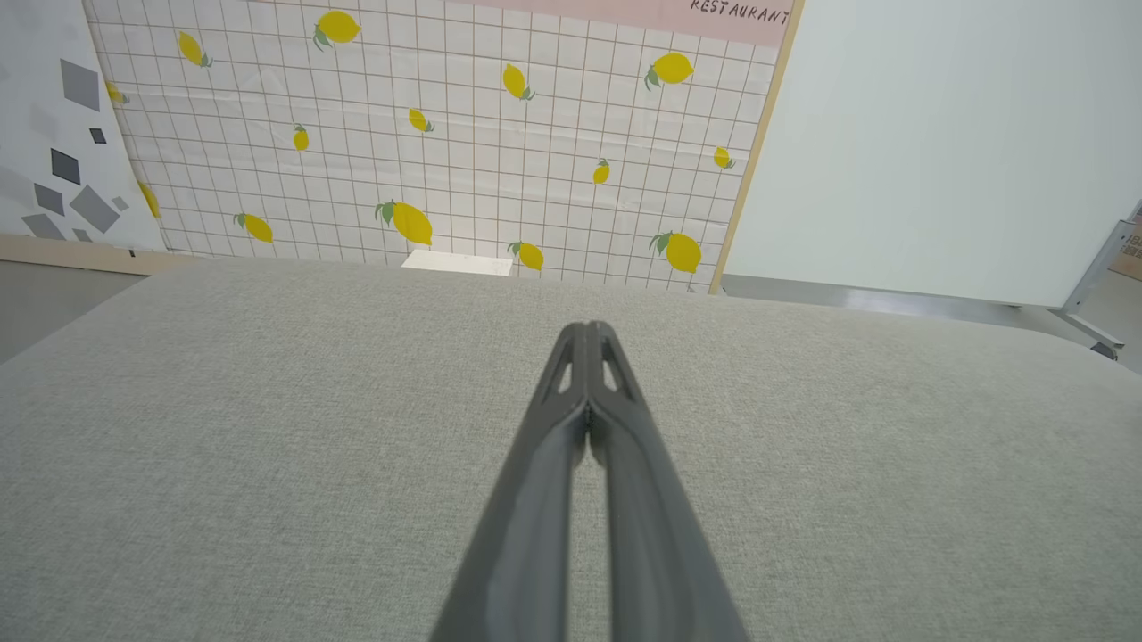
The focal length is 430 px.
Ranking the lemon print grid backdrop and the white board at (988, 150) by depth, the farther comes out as the white board.
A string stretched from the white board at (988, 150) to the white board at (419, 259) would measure 1.320 m.
